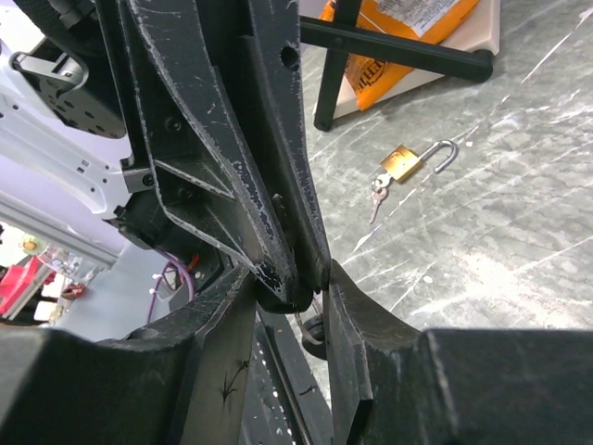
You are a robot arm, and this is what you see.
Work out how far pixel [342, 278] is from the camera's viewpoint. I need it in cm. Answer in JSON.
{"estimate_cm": 12.0}
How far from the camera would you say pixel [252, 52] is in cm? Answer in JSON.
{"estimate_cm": 12.4}
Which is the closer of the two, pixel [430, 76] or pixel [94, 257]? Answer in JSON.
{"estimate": "pixel [430, 76]"}
